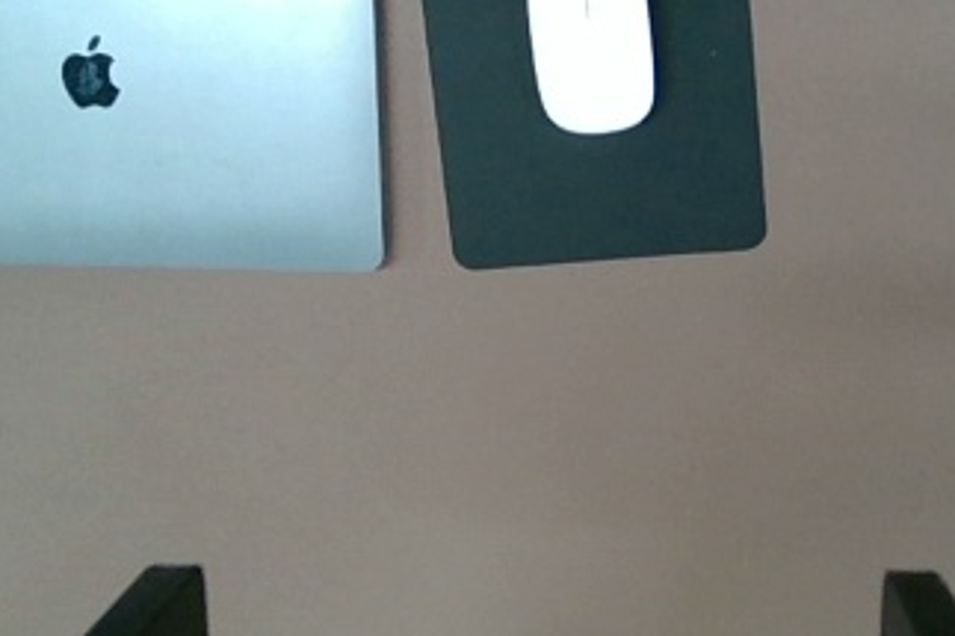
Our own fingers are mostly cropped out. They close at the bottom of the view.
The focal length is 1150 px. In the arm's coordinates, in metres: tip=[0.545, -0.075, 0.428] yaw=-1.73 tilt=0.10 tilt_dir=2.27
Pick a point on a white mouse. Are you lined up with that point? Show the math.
White mouse: pixel (589, 22)
Spot straight below the gripper: (648, 183)
Offset right in the picture: about -0.027 m
Offset up in the picture: about 0.083 m
Picture right, in the arm's axes = (cos(yaw), sin(yaw)) = (cos(-1.73), sin(-1.73)) = (-0.159, -0.987)
Picture up, in the arm's axes = (-sin(yaw), cos(yaw)) = (0.987, -0.159)
Move = offset right * picture right + offset up * picture up = -0.027 * (-0.159, -0.987) + 0.083 * (0.987, -0.159) = (0.086, 0.013) m
Goal = tip + move = (0.545, -0.075) + (0.086, 0.013) = (0.631, -0.062) m
Length of the move = sqrt(0.086^2 + 0.013^2) = 0.087 m
Lined up (within 0.02 m)? 0.087 >= 0.02, so no
